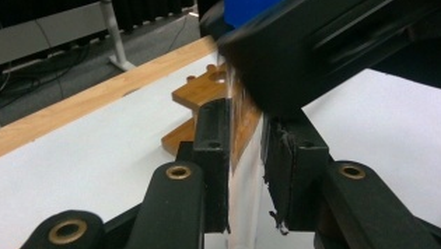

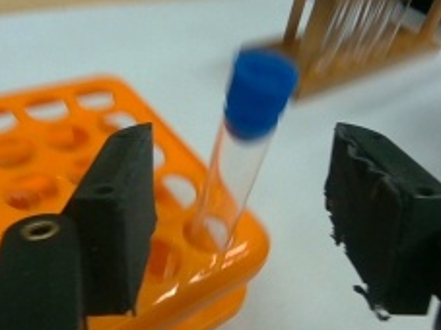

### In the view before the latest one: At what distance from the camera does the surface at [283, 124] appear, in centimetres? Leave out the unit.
8.2

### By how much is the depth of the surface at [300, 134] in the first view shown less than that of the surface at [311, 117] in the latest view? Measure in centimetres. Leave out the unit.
22.9

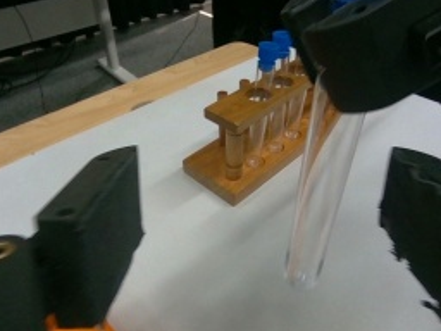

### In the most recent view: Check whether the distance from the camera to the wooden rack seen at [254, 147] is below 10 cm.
Nope

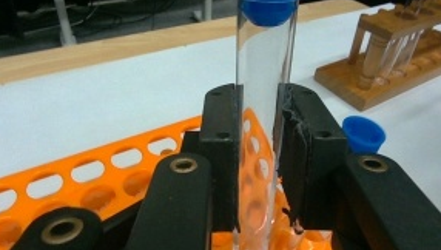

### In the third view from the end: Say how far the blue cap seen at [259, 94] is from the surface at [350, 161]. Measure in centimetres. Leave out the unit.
2.6

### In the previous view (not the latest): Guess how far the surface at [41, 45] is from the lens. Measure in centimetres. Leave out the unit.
204.0

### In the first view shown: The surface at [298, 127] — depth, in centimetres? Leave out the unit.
8.3

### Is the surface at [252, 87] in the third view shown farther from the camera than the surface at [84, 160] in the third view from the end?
Yep

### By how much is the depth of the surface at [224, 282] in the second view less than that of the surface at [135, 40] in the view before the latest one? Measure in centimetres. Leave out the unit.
205.3

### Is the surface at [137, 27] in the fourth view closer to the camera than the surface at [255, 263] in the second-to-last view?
Nope

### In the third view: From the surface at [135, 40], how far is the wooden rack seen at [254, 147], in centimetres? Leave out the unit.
206.4

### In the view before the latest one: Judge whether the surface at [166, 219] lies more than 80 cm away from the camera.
Nope

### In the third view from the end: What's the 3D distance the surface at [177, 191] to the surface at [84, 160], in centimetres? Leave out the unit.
3.8

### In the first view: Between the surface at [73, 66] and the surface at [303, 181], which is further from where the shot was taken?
surface at [73, 66]

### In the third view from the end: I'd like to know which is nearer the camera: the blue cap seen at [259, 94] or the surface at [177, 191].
blue cap seen at [259, 94]

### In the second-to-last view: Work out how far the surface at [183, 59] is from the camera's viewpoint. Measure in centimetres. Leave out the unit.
200.7

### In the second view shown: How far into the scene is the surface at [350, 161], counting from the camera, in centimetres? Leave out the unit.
9.3

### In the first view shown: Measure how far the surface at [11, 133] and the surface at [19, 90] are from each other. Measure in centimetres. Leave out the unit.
154.9

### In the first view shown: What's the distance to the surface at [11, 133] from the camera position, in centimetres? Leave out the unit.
40.5

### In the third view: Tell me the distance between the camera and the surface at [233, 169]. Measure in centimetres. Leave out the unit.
32.6

